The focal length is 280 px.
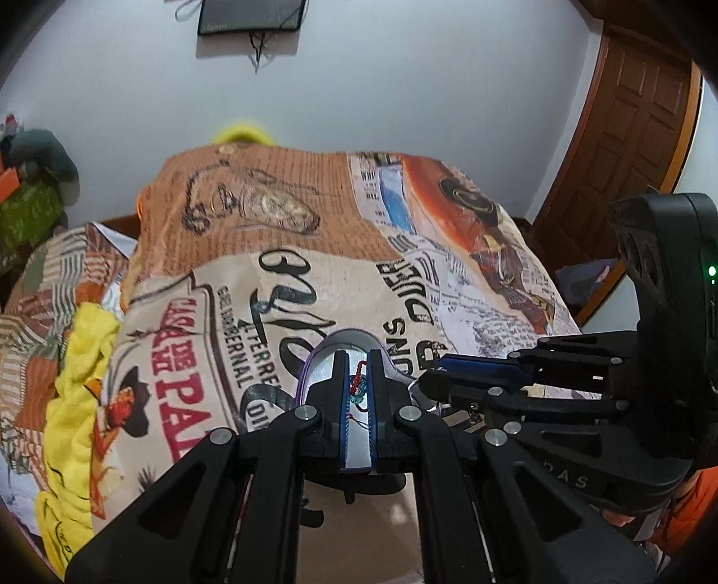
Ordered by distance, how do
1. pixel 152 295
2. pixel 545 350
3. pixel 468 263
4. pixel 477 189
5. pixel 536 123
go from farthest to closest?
pixel 536 123 > pixel 477 189 > pixel 468 263 > pixel 152 295 > pixel 545 350

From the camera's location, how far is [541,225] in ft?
5.825

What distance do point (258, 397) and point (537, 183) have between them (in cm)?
230.5

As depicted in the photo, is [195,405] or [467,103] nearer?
[195,405]

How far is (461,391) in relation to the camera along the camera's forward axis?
0.124 meters

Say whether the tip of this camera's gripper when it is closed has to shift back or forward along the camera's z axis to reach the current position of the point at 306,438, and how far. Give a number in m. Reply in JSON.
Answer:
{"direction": "back", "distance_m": 0.060}

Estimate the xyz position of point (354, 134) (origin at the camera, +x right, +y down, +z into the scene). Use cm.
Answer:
(-2.7, -72.6, 115.6)

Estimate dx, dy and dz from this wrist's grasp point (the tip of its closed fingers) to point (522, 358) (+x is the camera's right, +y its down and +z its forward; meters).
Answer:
(0.091, 0.004, 0.001)

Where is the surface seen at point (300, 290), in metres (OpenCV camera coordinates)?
(-0.058, 0.001, 0.269)

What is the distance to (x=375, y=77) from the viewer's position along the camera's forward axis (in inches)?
37.73

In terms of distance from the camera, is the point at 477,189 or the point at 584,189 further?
the point at 584,189

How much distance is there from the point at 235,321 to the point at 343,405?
18.5 centimetres

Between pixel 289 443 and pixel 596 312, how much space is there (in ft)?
4.734

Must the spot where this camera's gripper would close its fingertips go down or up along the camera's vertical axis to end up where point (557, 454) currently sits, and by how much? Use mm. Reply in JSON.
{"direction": "down", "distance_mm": 19}

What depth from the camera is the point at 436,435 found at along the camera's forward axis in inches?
2.66

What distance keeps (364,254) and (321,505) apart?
0.293 m

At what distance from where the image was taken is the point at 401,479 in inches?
6.43

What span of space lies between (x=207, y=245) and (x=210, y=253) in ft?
0.045

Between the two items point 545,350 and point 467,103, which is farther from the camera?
point 467,103

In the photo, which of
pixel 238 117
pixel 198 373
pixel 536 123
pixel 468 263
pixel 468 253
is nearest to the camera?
pixel 198 373

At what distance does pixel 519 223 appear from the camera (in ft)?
6.367

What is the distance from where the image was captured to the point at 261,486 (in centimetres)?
4.8

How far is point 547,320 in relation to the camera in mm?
336

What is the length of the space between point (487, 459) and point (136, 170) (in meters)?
1.459

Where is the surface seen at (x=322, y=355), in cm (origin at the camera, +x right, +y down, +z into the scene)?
(-2.5, 4.5, 18.3)

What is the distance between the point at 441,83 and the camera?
1.037 meters

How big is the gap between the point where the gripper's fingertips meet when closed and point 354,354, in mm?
68
